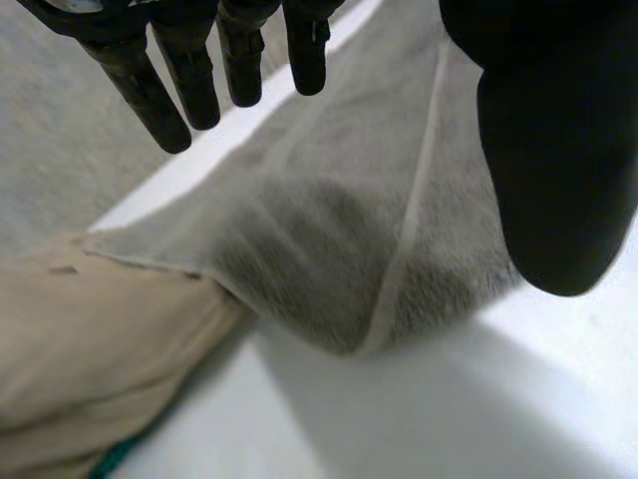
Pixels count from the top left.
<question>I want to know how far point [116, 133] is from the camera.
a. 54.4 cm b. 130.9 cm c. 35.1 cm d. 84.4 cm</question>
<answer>a. 54.4 cm</answer>
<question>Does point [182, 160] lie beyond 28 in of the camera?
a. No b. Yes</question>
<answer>a. No</answer>
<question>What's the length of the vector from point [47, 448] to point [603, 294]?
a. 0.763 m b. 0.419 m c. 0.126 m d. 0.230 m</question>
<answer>d. 0.230 m</answer>
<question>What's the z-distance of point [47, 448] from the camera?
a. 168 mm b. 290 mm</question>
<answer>a. 168 mm</answer>
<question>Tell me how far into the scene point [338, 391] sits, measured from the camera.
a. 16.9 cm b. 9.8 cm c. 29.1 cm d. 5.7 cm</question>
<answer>a. 16.9 cm</answer>
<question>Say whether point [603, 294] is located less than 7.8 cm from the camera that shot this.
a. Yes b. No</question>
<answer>b. No</answer>
